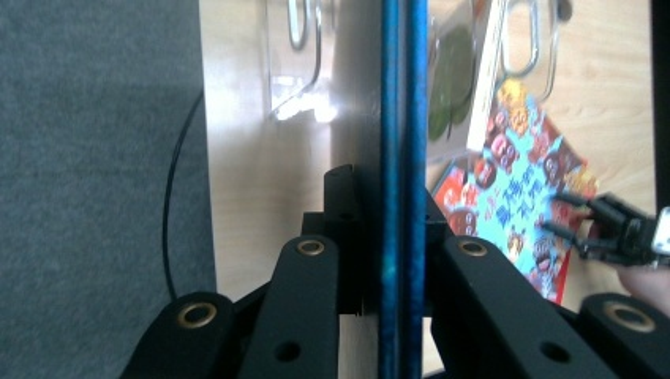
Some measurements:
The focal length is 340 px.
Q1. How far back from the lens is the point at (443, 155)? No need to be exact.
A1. About 34 cm from the camera.

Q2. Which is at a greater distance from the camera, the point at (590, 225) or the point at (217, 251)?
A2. The more distant is the point at (590, 225).

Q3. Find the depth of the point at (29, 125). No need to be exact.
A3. I'd say 80 cm.

